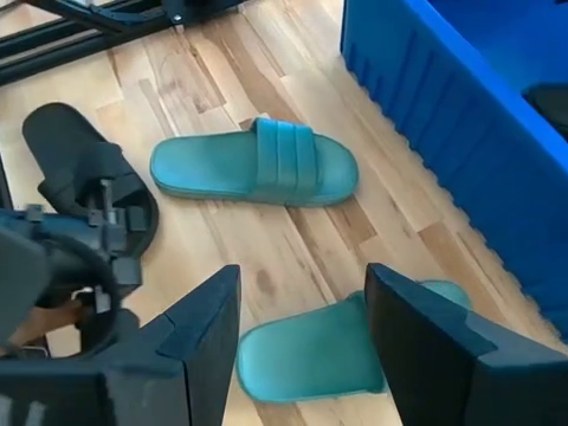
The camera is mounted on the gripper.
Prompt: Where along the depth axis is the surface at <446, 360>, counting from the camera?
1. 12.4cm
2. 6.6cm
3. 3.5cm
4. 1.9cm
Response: 2

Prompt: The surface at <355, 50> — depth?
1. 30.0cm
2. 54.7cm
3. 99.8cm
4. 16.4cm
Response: 2

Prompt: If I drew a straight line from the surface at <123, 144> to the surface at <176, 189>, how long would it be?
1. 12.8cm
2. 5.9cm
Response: 1

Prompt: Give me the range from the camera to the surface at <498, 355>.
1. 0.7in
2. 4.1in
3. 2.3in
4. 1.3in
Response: 3

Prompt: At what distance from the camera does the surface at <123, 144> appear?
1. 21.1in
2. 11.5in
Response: 1

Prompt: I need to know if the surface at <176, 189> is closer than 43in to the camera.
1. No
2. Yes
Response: 2

